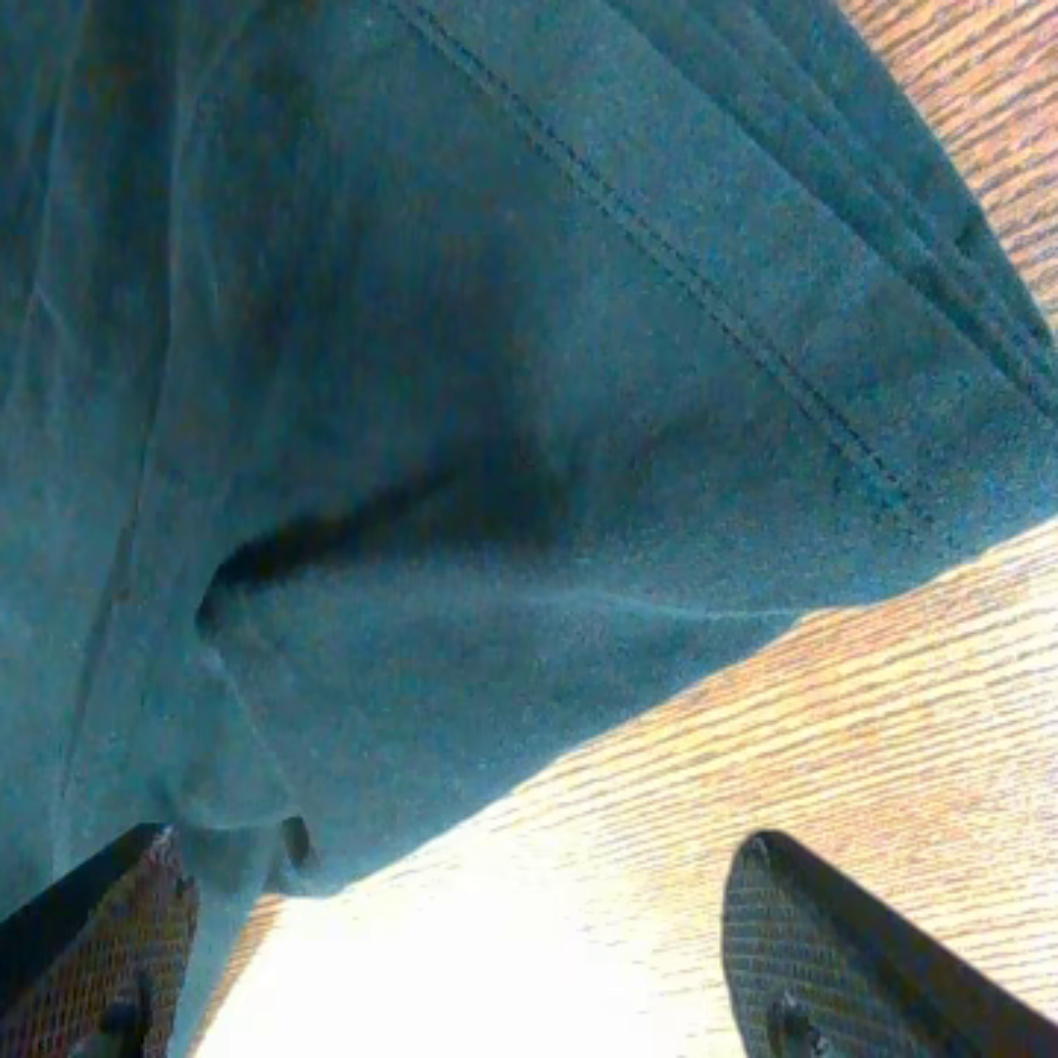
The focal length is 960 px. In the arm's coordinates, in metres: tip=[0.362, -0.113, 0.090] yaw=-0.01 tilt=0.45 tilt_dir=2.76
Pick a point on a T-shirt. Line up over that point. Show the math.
T-shirt: at (224, 395)
Where the gripper would land: (655, 605)
Gap right in the picture ≈ -0.098 m
Gap up in the picture ≈ 0.031 m
Picture right, in the arm's axes = (cos(yaw), sin(yaw)) = (cos(-0.01), sin(-0.01)) = (1.000, -0.010)
Picture up, in the arm's axes = (-sin(yaw), cos(yaw)) = (0.010, 1.000)
Move = gap right · picture right + gap up · picture up = -0.098 · (1.000, -0.010) + 0.031 · (0.010, 1.000) = (-0.098, 0.032) m
Target = tip + move = (0.362, -0.113) + (-0.098, 0.032) = (0.264, -0.081) m
Length of the move = √((-0.098)² + 0.032²) = 0.103 m
Lined up to begin with (within 0.02 m)? 0.103 ≥ 0.02, so no
